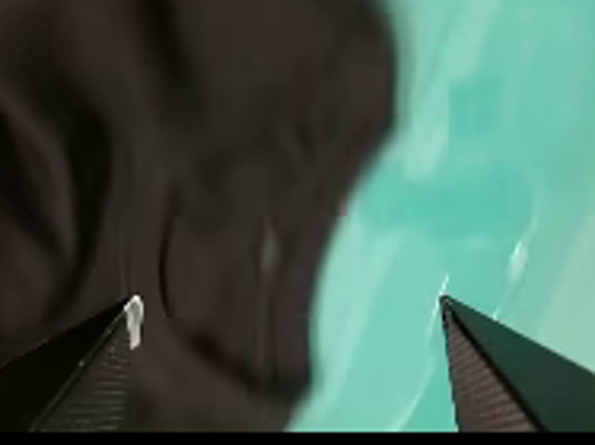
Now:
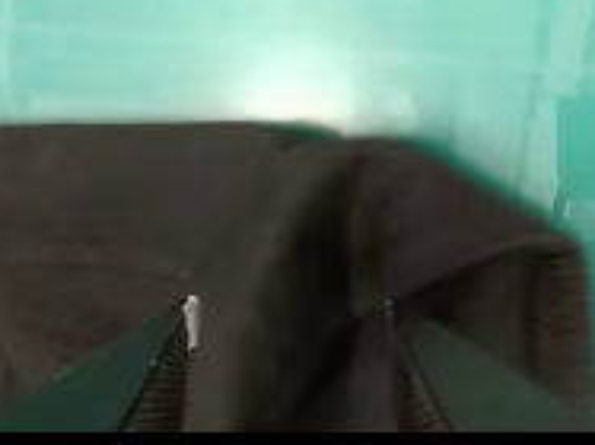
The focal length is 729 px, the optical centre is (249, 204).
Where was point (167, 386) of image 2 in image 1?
on the gripper
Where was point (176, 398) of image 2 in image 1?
on the gripper
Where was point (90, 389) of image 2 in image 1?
on the gripper
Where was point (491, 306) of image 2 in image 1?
out of view
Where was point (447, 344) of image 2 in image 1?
on the gripper
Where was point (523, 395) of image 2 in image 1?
on the gripper
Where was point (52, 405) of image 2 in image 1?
on the gripper
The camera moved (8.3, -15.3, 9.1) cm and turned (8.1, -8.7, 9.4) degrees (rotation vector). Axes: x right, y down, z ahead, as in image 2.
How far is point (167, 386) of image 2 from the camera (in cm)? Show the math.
Same point in image 1: it moves with the camera, so can't triangulate
Estimated depth ≈ 14.2 cm
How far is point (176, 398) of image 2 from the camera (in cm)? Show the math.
Same point in image 1: it moves with the camera, so can't triangulate
Estimated depth ≈ 15.1 cm
